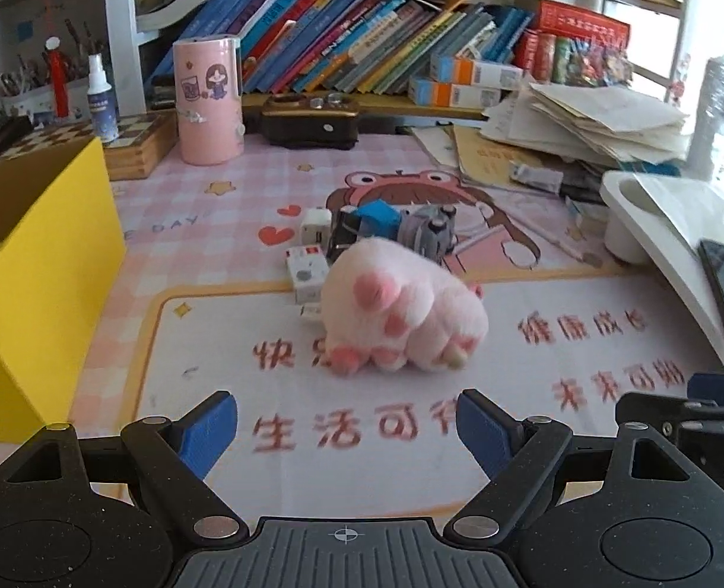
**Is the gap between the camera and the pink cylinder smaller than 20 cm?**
no

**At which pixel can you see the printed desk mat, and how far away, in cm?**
(x=504, y=366), 29.4 cm

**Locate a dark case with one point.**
(x=311, y=121)

